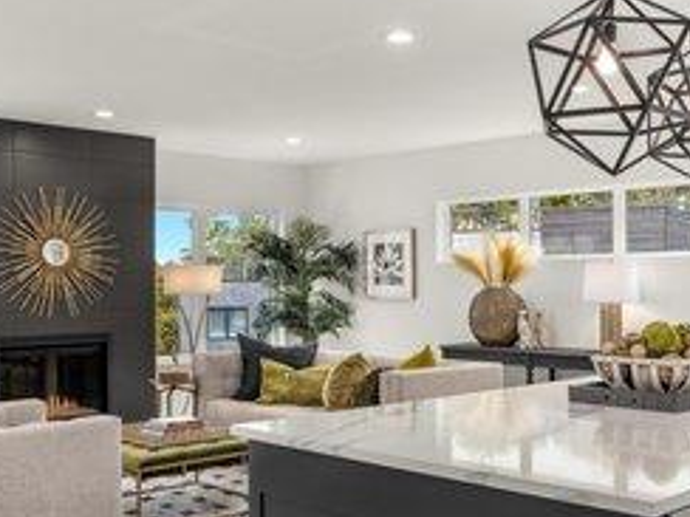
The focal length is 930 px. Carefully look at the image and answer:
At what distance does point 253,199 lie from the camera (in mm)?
9174

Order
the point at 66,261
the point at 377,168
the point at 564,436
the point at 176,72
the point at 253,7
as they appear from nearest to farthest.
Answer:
the point at 564,436 → the point at 253,7 → the point at 176,72 → the point at 66,261 → the point at 377,168

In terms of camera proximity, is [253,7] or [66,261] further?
[66,261]

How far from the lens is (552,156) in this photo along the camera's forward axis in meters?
7.36

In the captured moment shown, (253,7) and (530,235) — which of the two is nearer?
(253,7)

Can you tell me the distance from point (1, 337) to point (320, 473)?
5.19 m

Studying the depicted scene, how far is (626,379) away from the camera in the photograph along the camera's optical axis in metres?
2.90

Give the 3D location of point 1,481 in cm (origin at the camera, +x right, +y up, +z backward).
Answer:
(-126, -83, -354)

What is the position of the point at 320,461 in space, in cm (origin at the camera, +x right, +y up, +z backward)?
(-6, -52, -238)

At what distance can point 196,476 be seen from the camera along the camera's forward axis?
5.84 metres

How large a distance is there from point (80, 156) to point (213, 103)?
157cm

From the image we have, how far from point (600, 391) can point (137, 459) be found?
2474 millimetres

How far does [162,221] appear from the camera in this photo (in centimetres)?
869

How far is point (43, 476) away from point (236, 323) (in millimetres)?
5466

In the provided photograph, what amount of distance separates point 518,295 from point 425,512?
220 inches

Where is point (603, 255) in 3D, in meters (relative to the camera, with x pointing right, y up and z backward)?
(2.01, 0.02, -7.07)

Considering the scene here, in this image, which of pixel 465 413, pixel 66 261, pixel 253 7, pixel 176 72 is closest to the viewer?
pixel 465 413

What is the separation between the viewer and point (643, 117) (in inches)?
92.3

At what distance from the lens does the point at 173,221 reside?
8.77m

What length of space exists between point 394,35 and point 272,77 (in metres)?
1.16

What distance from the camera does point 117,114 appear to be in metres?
6.86

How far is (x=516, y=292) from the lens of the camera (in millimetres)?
7567

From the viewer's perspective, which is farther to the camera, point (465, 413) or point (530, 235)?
point (530, 235)
